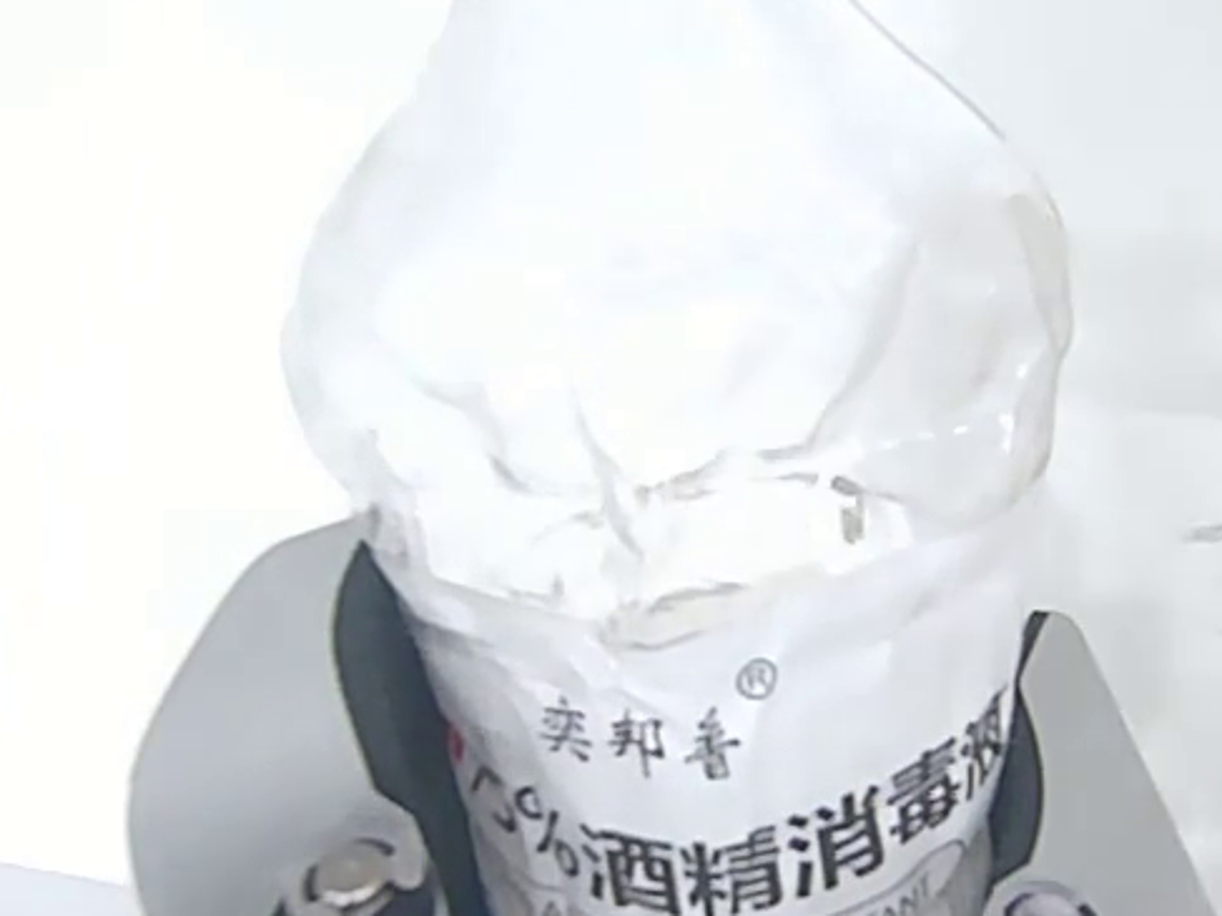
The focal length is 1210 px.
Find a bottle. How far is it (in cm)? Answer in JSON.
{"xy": [681, 322], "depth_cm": 7.9}
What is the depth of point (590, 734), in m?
0.093
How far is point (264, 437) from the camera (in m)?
0.348
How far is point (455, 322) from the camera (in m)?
0.082
